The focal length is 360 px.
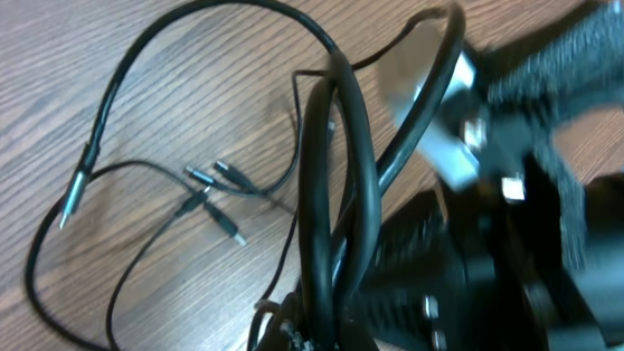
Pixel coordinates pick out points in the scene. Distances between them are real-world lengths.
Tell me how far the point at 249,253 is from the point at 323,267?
31.6 cm

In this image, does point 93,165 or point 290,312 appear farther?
point 93,165

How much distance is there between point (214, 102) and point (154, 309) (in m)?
0.208

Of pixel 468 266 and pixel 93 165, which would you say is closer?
pixel 468 266

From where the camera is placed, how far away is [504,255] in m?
0.122

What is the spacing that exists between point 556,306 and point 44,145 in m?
0.371

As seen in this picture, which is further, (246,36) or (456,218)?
(246,36)

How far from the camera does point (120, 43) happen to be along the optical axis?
1.108 ft

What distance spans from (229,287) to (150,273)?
7.8 centimetres

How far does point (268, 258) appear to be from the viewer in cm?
39.1

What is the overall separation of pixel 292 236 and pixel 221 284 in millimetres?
88

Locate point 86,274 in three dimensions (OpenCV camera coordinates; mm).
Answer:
(-199, 88, 324)

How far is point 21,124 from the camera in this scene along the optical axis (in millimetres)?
308

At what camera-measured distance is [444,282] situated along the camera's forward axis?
0.401 feet

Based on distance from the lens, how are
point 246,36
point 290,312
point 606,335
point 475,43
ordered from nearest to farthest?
point 290,312
point 606,335
point 246,36
point 475,43

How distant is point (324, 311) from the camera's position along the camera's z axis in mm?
79

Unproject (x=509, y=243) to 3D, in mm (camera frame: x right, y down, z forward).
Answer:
(69, 24, 124)

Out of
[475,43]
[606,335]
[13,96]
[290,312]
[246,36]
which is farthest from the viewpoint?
[475,43]

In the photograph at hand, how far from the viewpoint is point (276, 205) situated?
395 millimetres

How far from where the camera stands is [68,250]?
0.319 metres

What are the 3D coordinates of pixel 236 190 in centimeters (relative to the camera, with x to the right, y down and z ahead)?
(-7.7, 1.6, 37.8)

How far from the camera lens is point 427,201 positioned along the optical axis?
5.93 inches

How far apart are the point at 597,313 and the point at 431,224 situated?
0.061 meters
